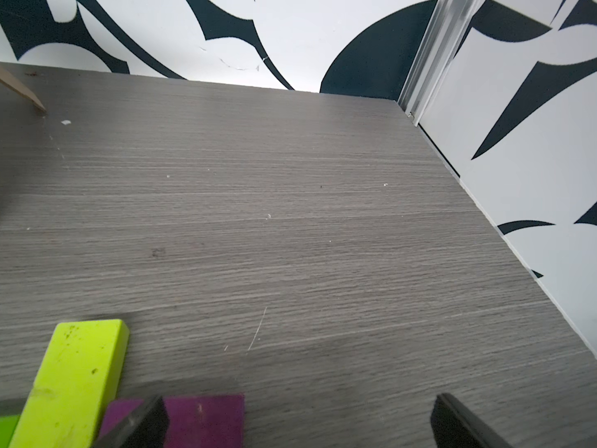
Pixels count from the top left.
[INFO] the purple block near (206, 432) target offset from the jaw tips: left 4.4 cm; down 3.4 cm; forward 1.3 cm
